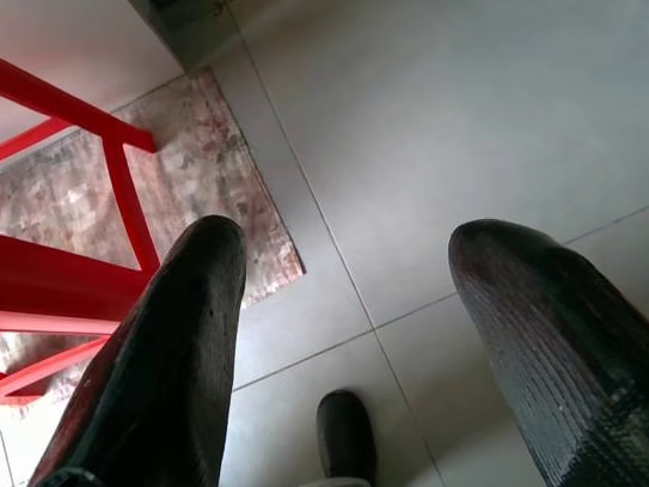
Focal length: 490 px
Estimate how far from the lens pixel x=299, y=218 is. (in centimetres) Number only.
70.6
Let me check the distance from pixel x=184, y=1 to pixel x=1, y=297. (in centimetres) Number only.
61.6
what is distance of pixel x=256, y=131 to the camera
(in centimetres) Number only.
73.7
Pixel x=184, y=1 — depth, in centimetres? Number only.
80.0
is pixel x=409, y=445 further away than 100 cm from cam
no
